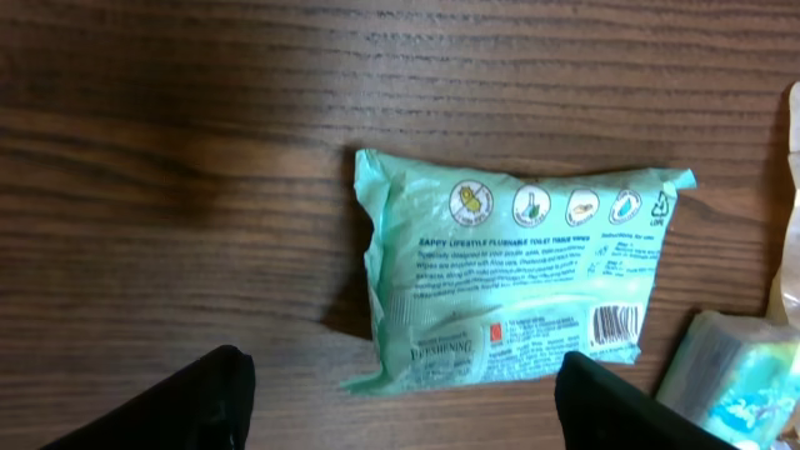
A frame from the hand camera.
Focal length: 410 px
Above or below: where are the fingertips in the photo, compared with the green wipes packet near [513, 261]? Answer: below
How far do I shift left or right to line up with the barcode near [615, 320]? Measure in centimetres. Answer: right 8 centimetres
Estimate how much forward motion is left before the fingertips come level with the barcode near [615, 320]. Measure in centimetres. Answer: around 5 centimetres
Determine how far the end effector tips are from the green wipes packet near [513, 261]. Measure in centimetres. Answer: around 5 centimetres
